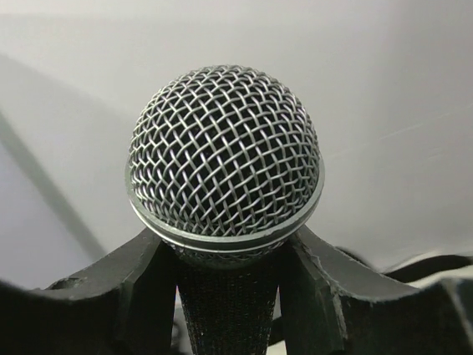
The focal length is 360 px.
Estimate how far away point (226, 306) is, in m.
0.12
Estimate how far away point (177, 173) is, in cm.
8.6
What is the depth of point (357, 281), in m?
0.07
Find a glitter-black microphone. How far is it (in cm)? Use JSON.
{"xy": [225, 172], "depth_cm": 8.3}
